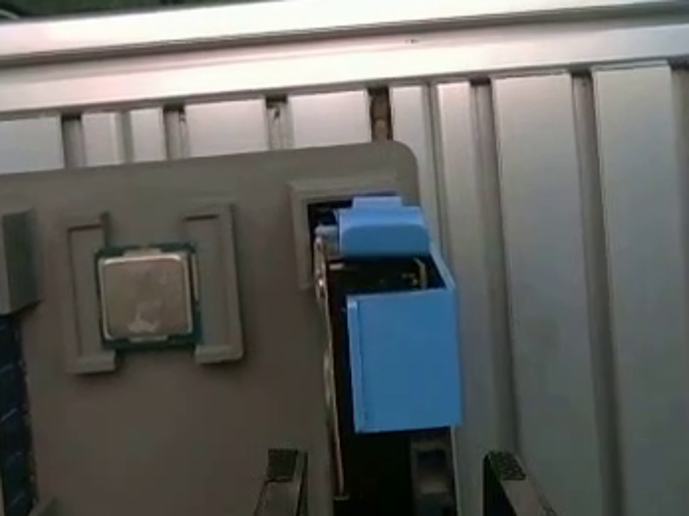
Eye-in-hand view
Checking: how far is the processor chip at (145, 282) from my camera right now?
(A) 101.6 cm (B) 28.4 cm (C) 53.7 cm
B

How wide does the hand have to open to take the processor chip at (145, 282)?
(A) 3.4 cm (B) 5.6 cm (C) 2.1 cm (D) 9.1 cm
A

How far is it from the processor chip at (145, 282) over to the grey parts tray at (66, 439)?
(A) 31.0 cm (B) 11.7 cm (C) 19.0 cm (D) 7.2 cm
D

